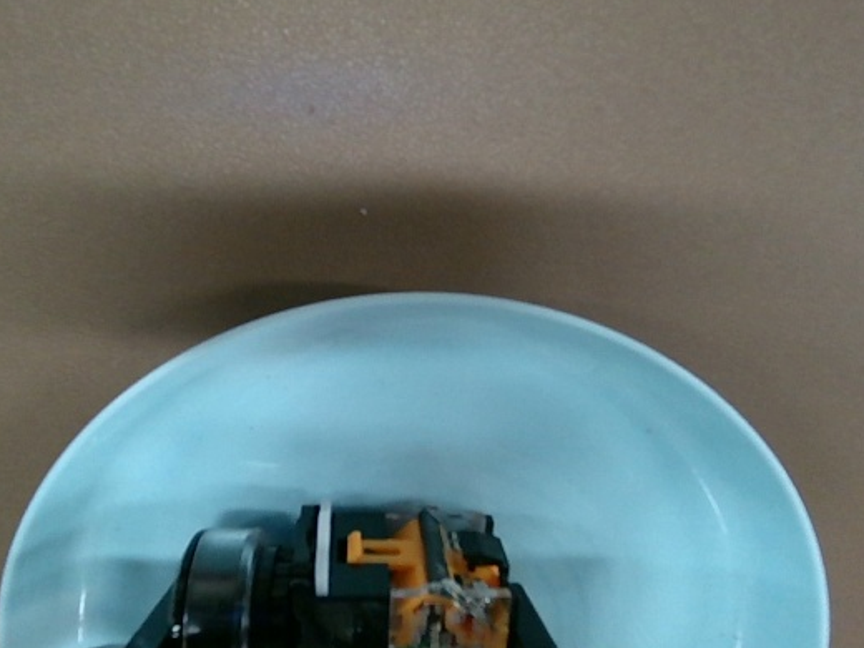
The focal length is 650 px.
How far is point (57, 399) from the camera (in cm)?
14.2
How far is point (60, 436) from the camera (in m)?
0.145
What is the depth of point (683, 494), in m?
0.144
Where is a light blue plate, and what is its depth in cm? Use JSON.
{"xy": [653, 525], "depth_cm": 15.0}
